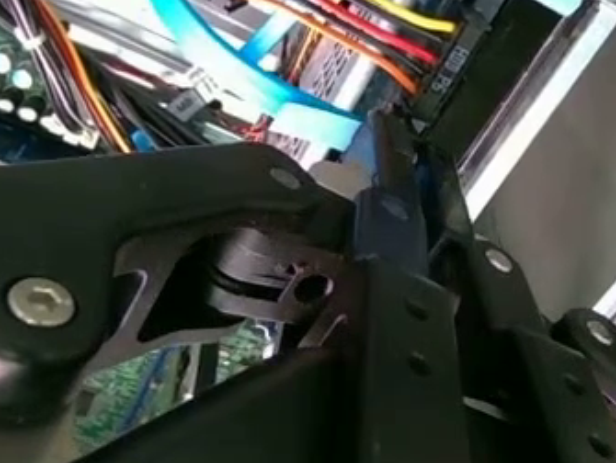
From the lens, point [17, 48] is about 0.293 meters away.
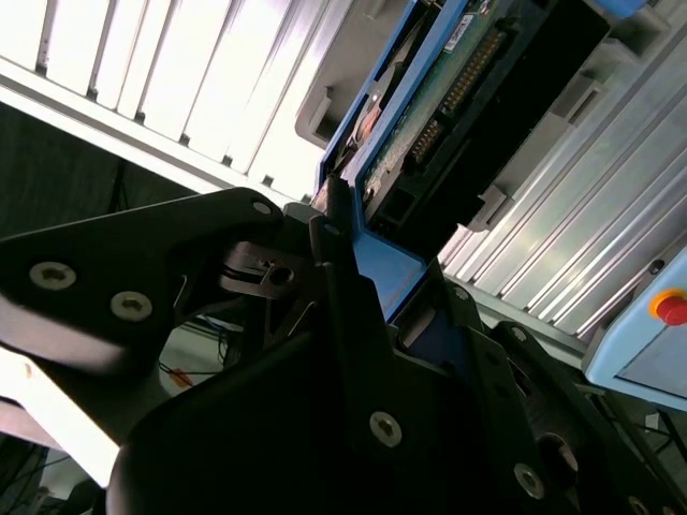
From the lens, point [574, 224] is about 0.421 meters away.
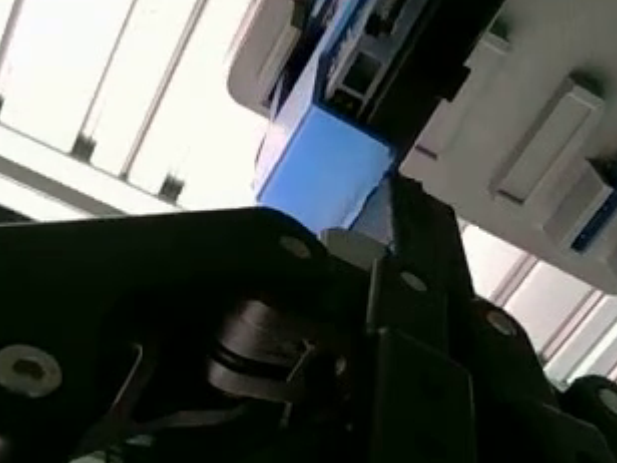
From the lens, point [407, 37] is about 0.163 meters away.
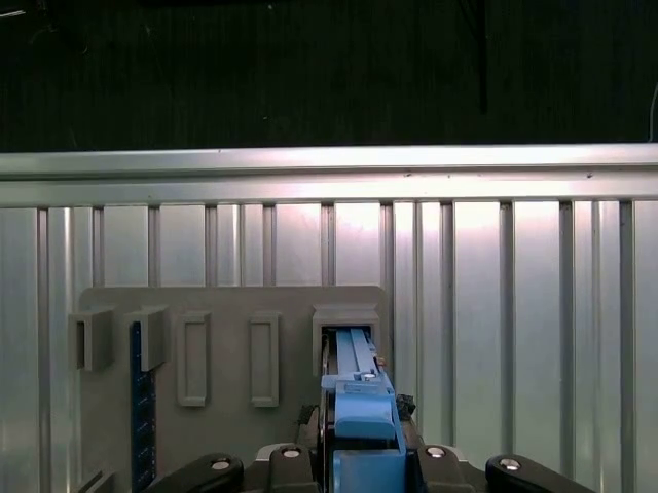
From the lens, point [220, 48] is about 1.071 meters away.
